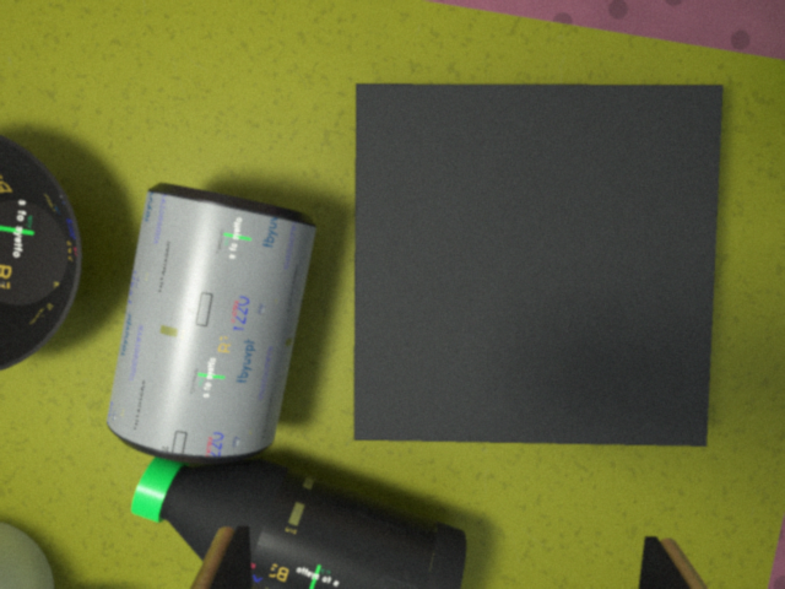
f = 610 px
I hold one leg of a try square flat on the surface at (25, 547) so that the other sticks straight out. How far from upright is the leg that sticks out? 78°
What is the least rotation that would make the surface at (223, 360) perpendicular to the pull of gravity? 26°
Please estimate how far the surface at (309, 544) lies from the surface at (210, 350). 9.7 cm
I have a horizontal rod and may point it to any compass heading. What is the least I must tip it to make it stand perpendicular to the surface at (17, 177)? 34°
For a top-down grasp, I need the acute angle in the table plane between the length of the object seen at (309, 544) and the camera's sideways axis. 19°
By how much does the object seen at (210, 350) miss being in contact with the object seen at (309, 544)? 1.0 cm
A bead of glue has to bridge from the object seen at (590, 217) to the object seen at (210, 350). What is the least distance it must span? 1.8 cm
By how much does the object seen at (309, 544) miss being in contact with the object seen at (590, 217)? 2.6 cm
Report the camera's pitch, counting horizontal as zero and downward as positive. 86°
